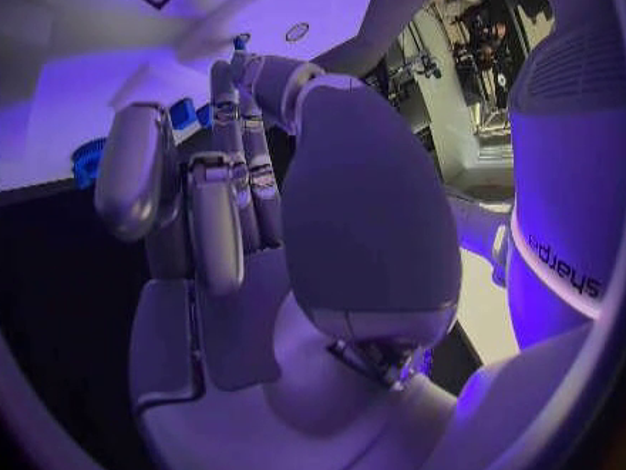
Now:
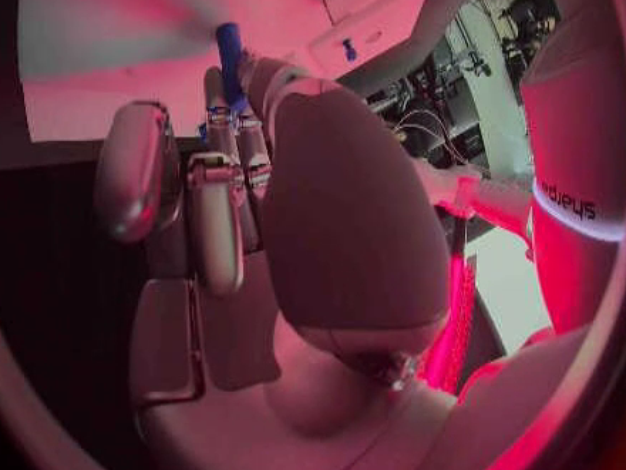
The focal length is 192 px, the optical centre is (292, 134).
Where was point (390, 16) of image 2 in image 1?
[326, 16]
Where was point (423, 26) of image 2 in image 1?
[372, 30]
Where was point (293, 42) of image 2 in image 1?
[178, 59]
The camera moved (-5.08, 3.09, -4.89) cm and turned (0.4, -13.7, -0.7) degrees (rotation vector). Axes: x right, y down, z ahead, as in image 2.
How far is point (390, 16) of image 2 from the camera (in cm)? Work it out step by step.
Match in image 1: (326, 16)
Lens distortion: too large to triangulate
Estimated depth ≈ 20.7 cm
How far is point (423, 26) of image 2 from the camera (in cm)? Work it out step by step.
Match in image 1: (372, 30)
Lens distortion: too large to triangulate
Estimated depth ≈ 28.2 cm
